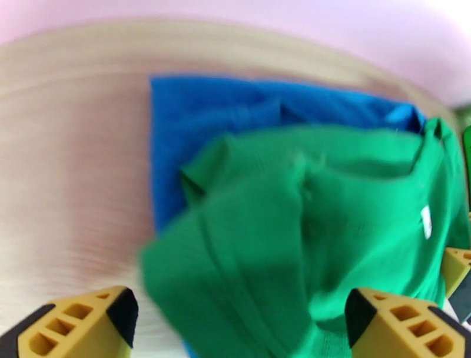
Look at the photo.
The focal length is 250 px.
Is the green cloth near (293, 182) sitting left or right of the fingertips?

Right.

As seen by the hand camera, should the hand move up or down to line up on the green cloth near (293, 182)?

Up.

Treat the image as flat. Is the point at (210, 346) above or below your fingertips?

Below.

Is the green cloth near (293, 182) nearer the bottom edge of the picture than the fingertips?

No.

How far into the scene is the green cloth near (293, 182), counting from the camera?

61 mm.

